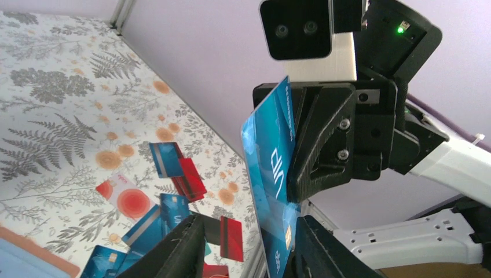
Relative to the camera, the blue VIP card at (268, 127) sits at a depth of 4 in.
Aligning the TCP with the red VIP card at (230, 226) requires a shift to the left.
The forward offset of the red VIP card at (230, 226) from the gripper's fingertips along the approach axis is 13 in.
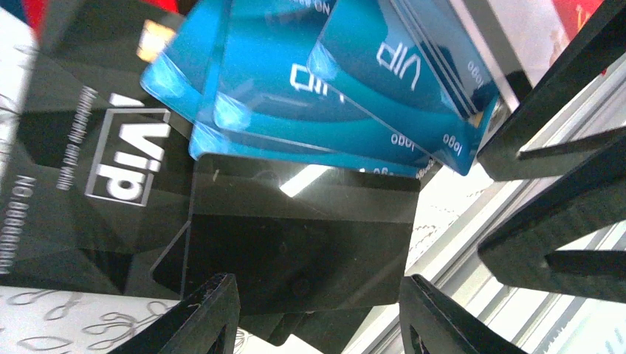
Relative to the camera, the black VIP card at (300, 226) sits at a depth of 4 in.
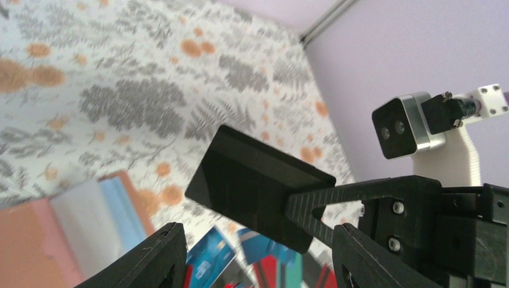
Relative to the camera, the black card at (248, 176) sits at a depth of 7 in.
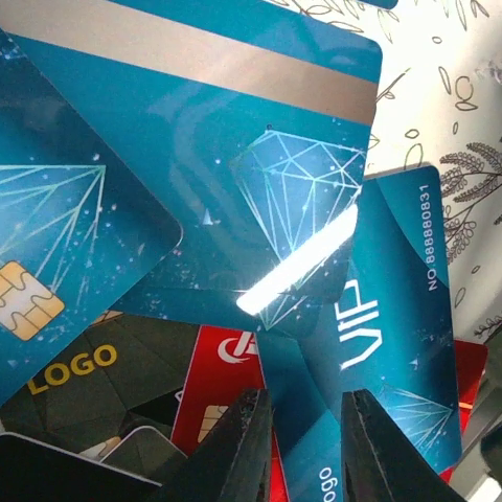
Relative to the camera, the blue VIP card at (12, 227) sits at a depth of 3 in.
